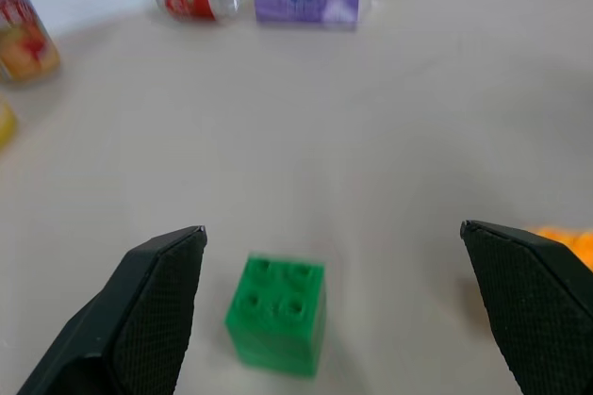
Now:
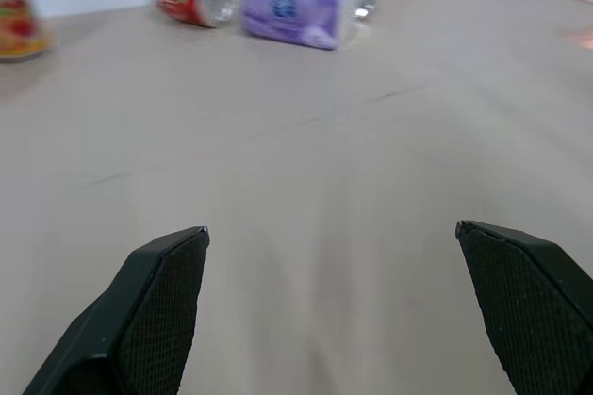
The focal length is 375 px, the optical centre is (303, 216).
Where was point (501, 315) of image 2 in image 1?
on the gripper
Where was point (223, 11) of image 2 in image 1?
[229, 6]
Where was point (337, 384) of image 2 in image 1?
hidden
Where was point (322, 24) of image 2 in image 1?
[343, 3]
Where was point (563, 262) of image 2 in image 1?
on the gripper
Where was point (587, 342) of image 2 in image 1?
on the gripper
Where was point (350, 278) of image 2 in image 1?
hidden
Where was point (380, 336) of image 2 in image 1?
hidden
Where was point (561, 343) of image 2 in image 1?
on the gripper
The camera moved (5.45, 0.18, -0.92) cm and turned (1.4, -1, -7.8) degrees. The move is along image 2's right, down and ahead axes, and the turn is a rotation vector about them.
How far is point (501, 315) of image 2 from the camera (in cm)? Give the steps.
In image 1: it moves with the camera, so can't triangulate
Estimated depth ≈ 8.1 cm
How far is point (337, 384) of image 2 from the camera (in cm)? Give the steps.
In image 1: hidden, so can't triangulate
Estimated depth ≈ 15.9 cm
